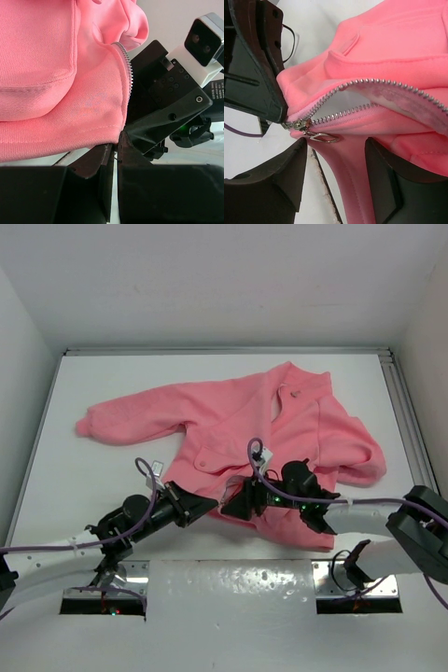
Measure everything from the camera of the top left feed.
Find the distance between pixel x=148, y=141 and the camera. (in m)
0.205 m, roughly.

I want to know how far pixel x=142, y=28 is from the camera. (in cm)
It's roughly 44.8 cm from the lens.

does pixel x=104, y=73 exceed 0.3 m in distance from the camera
no

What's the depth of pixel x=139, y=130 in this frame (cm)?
About 18.9 cm.

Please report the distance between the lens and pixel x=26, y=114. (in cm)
Roughly 13.1 cm.

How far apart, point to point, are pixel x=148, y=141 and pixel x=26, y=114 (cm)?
Looks like 13.0 cm.

